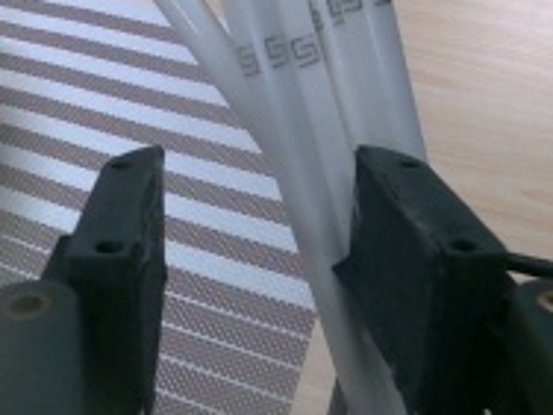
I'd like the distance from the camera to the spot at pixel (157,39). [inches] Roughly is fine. 14 inches
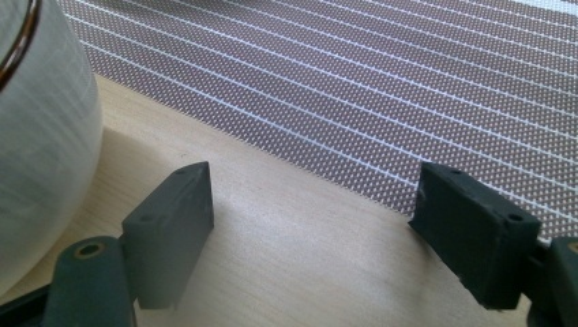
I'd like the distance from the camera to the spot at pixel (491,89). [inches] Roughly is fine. 5 inches
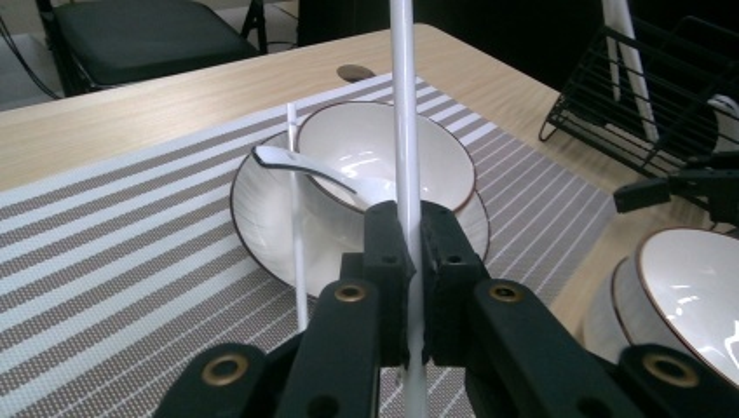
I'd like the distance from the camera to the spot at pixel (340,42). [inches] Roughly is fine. 20 inches
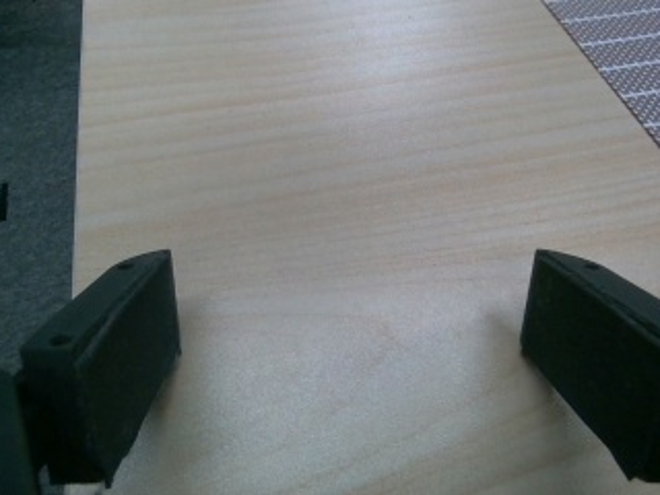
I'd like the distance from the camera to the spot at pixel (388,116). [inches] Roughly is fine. 5 inches
